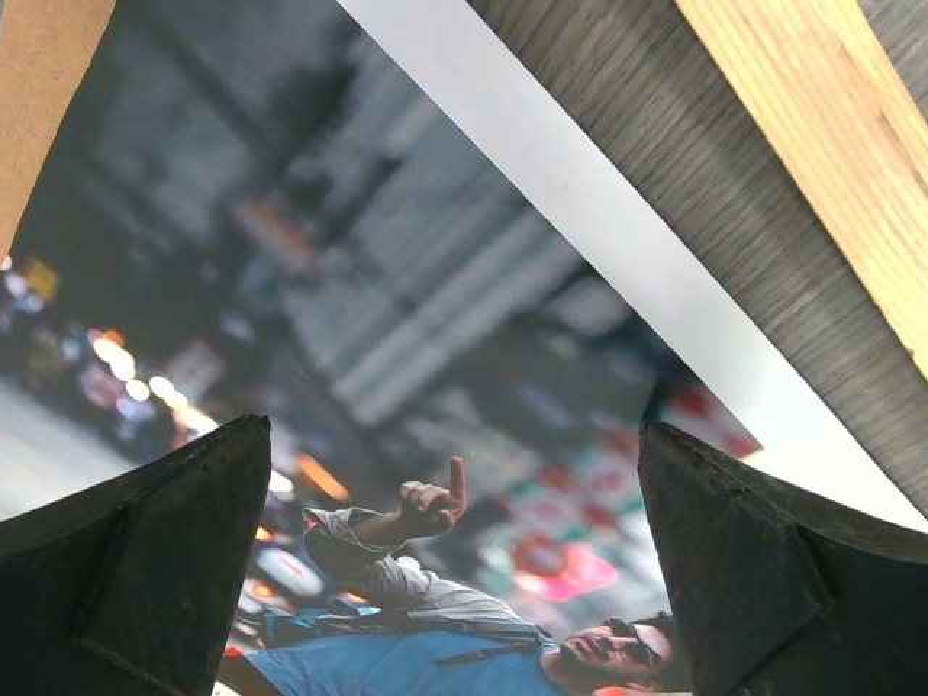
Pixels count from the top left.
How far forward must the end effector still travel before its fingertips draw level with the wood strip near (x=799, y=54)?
around 20 mm
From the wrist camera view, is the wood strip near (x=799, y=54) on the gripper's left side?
nope
